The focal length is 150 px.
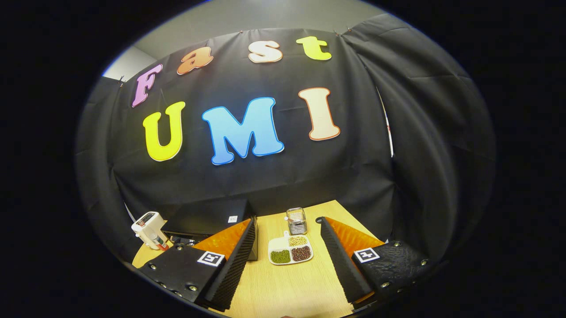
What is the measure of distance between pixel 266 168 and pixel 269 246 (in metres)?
0.380

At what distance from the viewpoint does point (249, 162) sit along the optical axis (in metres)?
0.626

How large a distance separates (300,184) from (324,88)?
0.575 metres

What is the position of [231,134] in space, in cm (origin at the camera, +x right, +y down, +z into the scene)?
(-23.2, -14.2, 58.9)

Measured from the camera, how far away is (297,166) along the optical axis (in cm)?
66.1

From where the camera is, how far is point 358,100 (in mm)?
631

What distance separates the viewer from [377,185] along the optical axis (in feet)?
2.240

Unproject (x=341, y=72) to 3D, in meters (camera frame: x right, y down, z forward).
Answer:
(0.329, -0.587, 0.615)

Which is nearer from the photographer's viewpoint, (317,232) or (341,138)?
(317,232)

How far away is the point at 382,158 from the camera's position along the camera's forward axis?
0.653m

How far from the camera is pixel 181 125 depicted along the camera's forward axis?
54.3cm

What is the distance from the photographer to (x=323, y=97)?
62.7 cm

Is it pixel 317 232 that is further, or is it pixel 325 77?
pixel 325 77

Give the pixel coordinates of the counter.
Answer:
(292,282)

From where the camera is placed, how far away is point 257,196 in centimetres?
65.5

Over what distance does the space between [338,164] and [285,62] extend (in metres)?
0.685

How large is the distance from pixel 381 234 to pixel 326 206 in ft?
1.901
